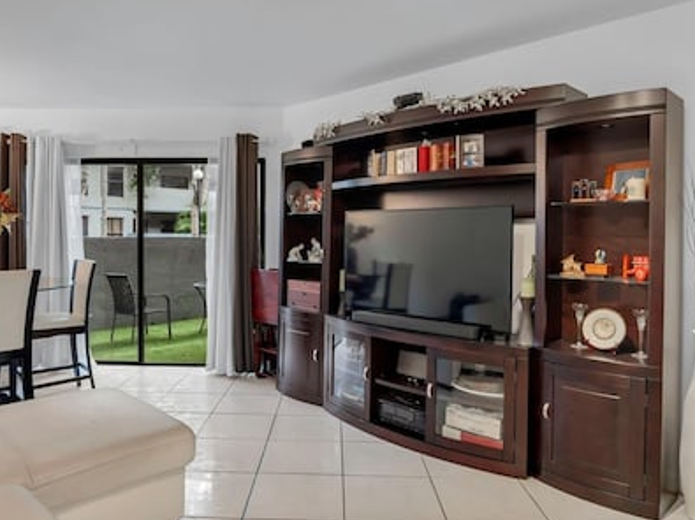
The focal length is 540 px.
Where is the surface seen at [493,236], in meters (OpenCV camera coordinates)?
(0.83, -0.14, 3.17)

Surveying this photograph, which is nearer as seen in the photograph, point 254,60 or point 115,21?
point 115,21

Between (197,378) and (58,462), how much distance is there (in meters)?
2.99

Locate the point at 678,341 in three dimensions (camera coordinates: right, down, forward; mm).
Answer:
(1685, 415, 2917)

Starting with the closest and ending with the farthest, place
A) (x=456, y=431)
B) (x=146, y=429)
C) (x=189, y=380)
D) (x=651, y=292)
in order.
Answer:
(x=146, y=429)
(x=651, y=292)
(x=456, y=431)
(x=189, y=380)

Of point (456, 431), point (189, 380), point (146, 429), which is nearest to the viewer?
point (146, 429)

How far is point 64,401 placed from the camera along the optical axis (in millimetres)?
2467

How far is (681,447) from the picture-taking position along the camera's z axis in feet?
8.89

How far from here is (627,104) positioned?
8.80ft

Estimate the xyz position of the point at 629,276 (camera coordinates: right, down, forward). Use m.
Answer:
(1.43, 0.08, 2.87)

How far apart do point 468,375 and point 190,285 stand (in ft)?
10.4

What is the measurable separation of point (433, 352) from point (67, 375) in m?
3.50

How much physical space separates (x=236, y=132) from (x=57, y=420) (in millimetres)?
3427

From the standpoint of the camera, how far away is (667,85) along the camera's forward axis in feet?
9.70

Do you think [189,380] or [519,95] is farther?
[189,380]

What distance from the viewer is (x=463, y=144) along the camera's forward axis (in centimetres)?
336

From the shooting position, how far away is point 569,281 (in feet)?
10.5

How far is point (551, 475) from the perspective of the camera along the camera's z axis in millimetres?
2970

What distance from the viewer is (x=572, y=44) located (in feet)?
10.7

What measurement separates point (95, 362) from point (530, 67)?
4679 mm

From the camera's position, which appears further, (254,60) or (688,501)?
(254,60)

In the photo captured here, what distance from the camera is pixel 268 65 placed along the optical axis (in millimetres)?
3808

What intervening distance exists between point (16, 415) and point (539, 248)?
270 centimetres
